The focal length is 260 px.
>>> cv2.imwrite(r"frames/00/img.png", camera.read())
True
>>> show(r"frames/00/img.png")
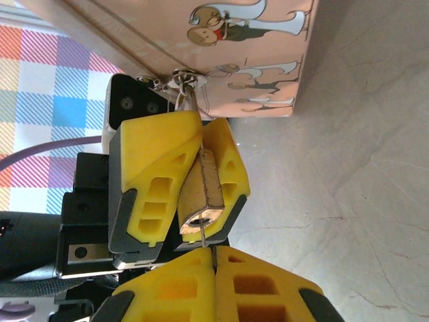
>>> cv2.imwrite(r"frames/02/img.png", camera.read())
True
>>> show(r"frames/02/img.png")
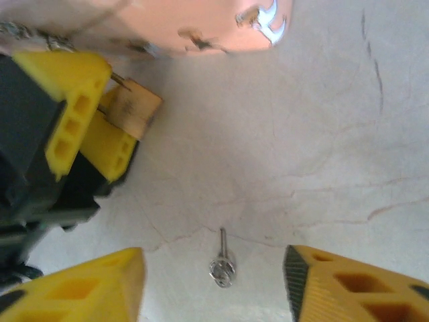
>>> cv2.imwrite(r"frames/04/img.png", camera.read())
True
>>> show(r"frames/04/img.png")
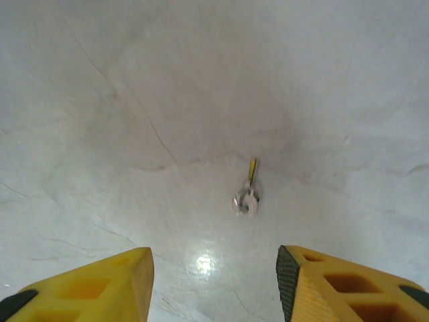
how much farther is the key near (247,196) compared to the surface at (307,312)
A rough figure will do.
0.09 meters.
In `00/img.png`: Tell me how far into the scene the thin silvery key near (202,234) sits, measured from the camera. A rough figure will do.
0.11 meters.
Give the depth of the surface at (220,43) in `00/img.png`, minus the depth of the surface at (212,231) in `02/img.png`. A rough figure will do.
-0.05 meters.
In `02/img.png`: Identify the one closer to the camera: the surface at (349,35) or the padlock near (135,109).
The surface at (349,35).
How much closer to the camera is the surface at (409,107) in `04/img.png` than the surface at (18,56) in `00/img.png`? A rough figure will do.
0.60 meters.
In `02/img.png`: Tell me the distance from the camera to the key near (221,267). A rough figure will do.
0.16 meters.
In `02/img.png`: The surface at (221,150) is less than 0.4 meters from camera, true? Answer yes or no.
Yes.
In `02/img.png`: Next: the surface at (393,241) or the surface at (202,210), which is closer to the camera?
The surface at (393,241).
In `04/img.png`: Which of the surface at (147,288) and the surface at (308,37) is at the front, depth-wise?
The surface at (147,288).
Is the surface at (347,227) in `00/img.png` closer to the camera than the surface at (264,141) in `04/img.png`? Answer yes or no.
No.
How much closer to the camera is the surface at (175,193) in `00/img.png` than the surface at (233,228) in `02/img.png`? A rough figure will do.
0.04 meters.
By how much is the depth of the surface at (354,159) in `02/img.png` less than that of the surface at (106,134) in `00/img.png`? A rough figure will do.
0.07 meters.
